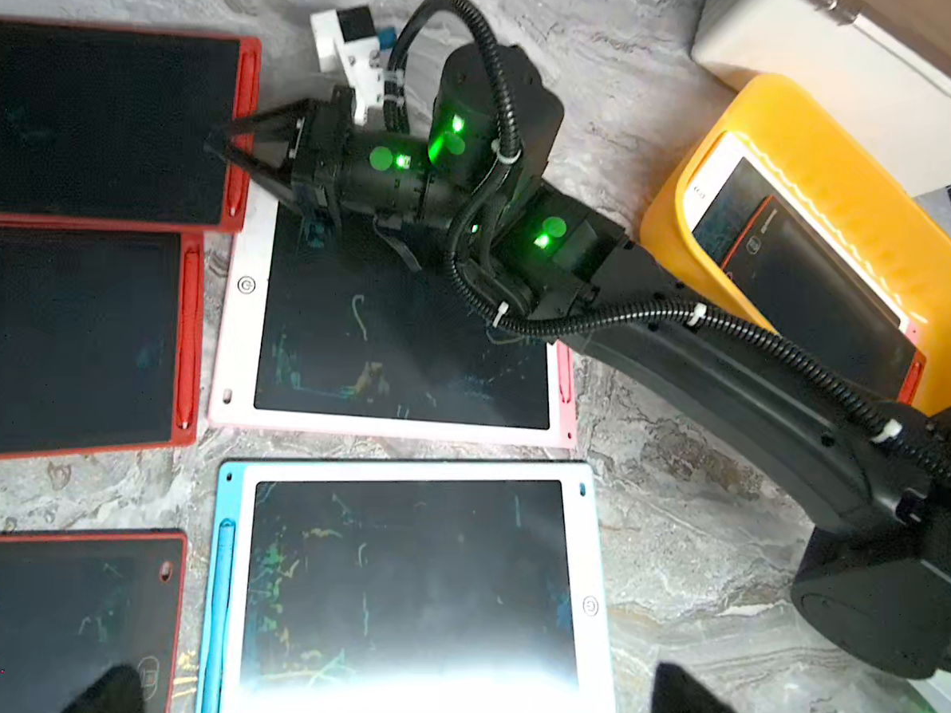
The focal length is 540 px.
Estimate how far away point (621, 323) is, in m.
0.28
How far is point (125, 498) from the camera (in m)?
0.35
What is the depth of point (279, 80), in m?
0.47
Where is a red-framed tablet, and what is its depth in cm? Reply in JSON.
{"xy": [70, 117], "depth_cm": 40.0}
